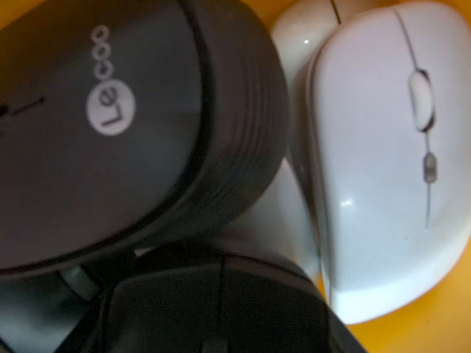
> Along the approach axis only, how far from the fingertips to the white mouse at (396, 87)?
Still 24 mm.
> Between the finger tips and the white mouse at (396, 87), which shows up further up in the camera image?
The white mouse at (396, 87) is further up in the camera image.
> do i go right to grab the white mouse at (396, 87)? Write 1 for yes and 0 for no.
1
